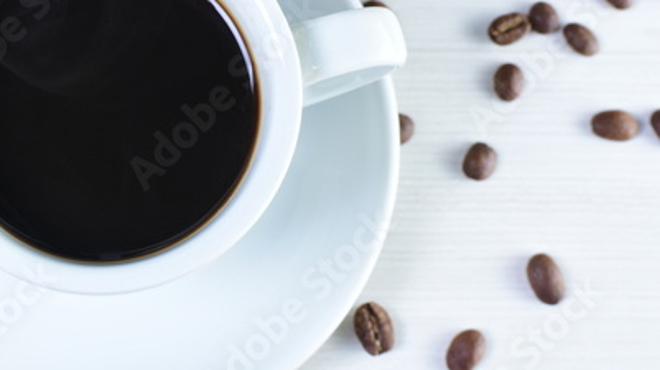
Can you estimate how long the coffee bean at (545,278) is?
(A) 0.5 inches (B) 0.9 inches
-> A
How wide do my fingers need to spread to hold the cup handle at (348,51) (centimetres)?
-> 1.6 centimetres
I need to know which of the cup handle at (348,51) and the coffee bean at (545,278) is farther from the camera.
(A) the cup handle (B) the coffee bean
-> B
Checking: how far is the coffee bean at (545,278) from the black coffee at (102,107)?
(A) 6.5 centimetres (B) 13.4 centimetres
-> B
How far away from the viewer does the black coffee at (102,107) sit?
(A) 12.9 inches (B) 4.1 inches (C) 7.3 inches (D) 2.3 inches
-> A
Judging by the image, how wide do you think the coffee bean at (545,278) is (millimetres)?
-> 8 millimetres
